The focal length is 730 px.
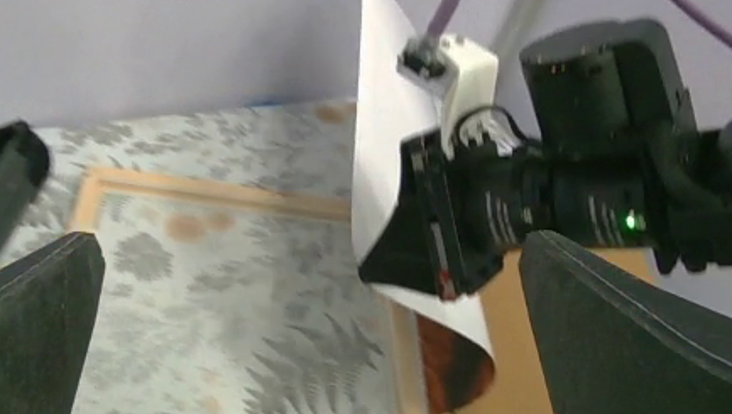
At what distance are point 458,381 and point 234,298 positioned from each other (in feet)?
0.746

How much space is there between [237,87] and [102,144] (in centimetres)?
18.5

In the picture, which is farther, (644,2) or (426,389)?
(644,2)

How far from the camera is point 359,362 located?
2.316 feet

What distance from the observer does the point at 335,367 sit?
69.4 cm

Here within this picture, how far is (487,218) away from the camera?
422mm

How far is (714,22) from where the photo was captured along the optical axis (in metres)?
0.801

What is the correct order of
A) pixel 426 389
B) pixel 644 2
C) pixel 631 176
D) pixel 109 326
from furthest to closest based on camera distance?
pixel 644 2 > pixel 426 389 > pixel 109 326 > pixel 631 176

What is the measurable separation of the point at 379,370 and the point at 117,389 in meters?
0.241

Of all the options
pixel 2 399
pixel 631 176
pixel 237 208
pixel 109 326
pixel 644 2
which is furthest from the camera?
pixel 644 2

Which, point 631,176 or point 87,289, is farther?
point 631,176

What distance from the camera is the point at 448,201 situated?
427 millimetres

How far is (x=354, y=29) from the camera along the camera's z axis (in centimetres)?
92.8

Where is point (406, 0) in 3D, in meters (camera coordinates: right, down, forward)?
(0.052, -0.270, 0.937)

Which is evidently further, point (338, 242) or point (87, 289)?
point (338, 242)

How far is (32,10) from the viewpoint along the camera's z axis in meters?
0.689

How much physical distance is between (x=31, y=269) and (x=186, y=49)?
74.9 cm

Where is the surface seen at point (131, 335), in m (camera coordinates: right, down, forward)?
(-0.211, 0.114, 0.651)

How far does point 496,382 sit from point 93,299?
2.088ft

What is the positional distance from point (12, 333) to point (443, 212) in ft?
1.118

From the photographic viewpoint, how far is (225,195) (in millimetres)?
801

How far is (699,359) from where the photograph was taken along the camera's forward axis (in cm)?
8.5

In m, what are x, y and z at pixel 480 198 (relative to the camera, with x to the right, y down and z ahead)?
(0.065, -0.006, 0.423)
